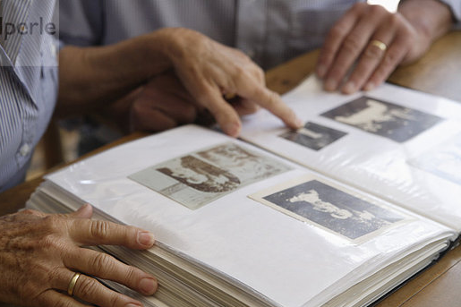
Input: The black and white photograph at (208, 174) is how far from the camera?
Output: Around 73 centimeters
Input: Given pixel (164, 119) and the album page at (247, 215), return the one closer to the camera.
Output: The album page at (247, 215)
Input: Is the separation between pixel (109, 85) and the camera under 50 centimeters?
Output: No
